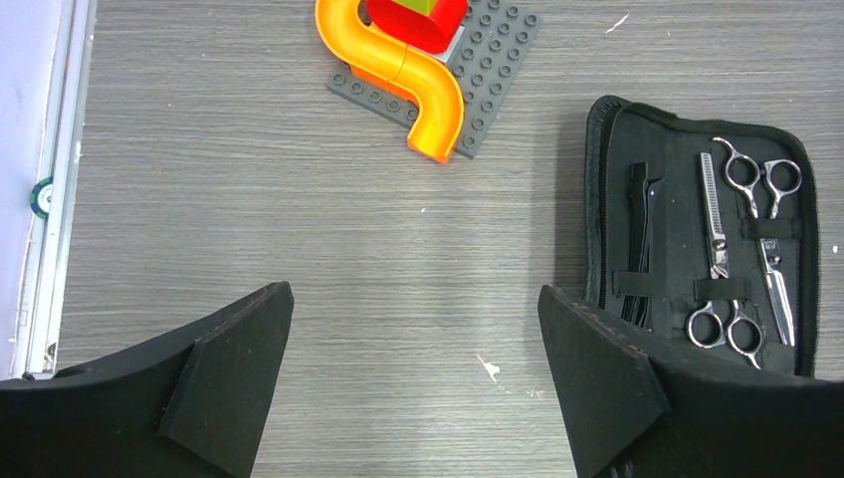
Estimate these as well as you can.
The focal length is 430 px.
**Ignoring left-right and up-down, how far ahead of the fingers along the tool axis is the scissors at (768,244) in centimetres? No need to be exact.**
12 cm.

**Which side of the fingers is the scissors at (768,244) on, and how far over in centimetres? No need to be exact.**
26 cm to the right.

